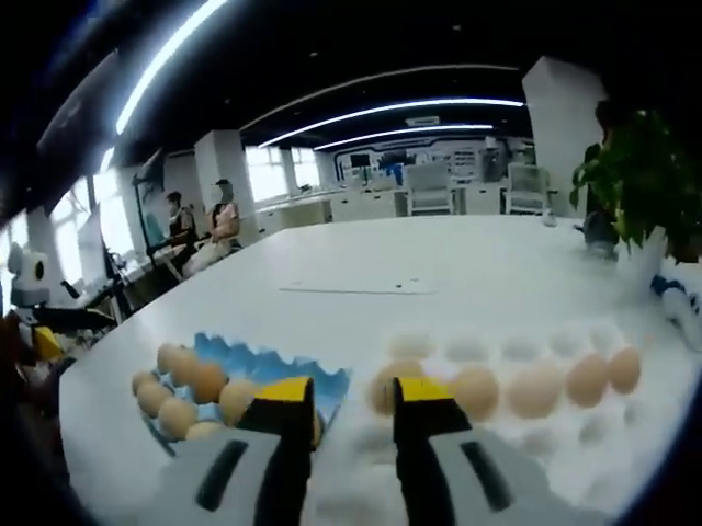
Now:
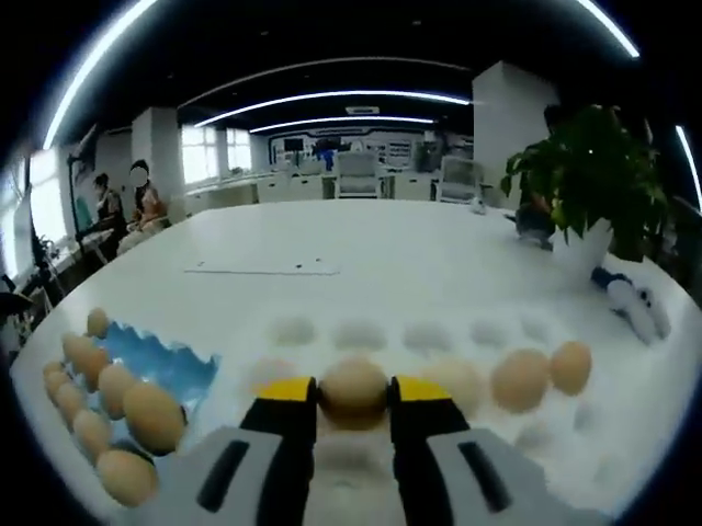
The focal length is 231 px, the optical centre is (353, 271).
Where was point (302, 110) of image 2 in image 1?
[364, 125]
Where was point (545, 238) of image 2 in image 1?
[611, 248]
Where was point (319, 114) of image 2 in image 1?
[381, 128]
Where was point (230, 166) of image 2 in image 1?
[299, 183]
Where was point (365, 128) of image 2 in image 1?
[428, 139]
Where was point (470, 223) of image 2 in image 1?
[541, 236]
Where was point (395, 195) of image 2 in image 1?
[466, 207]
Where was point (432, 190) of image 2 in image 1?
[502, 199]
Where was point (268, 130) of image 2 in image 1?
[333, 147]
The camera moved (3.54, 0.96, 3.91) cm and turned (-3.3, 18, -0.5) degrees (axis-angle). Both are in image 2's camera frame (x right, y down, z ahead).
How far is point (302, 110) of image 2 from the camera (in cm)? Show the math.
Match in image 1: (364, 125)
Lens distortion: too large to triangulate
Depth by eye ≈ 512.3 cm
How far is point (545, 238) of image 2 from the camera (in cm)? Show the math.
Match in image 1: (611, 248)
Lens distortion: too large to triangulate
Depth by eye ≈ 41.6 cm
